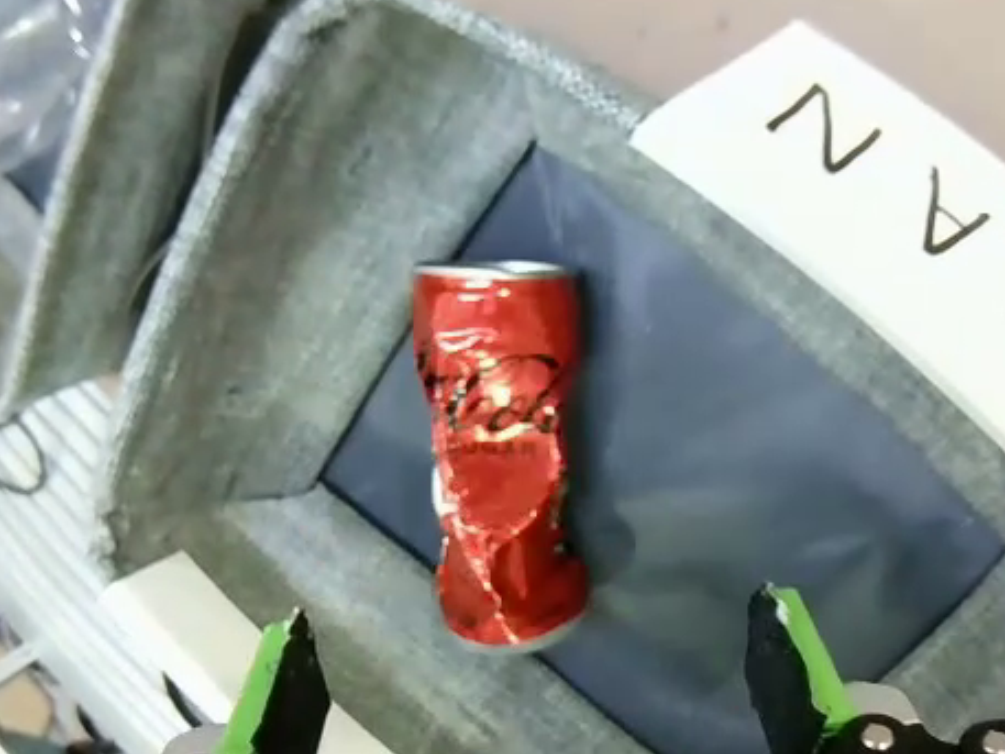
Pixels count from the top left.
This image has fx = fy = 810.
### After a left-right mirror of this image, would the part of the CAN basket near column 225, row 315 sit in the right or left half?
right

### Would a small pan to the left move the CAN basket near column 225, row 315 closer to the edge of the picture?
no

